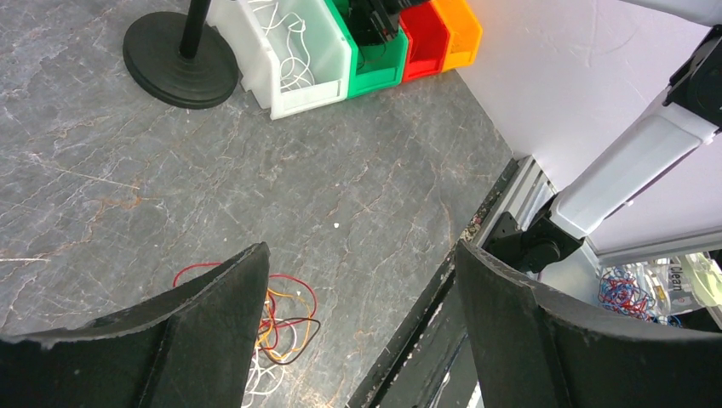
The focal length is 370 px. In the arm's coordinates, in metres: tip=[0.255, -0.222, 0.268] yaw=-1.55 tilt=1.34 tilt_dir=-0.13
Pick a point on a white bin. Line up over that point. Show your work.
White bin: at (259, 50)
Going straight down, the gripper lands at: (219, 318)
Error right in the picture: about -0.017 m (measured parallel to the ground, though from here the point appears right of the landing spot)
Error up in the picture: about 0.265 m
Picture right, in the arm's axes = (cos(yaw), sin(yaw)) = (cos(-1.55), sin(-1.55)) = (0.021, -1.000)
Picture up, in the arm's axes = (-sin(yaw), cos(yaw)) = (1.000, 0.021)
Move = error right * picture right + error up * picture up = -0.017 * (0.021, -1.000) + 0.265 * (1.000, 0.021) = (0.265, 0.023) m
New position = tip + move = (0.255, -0.222) + (0.265, 0.023) = (0.520, -0.199) m
Length of the move = sqrt(0.265^2 + 0.023^2) = 0.266 m
Lined up to begin with (within 0.02 m)? 0.266 >= 0.02, so no
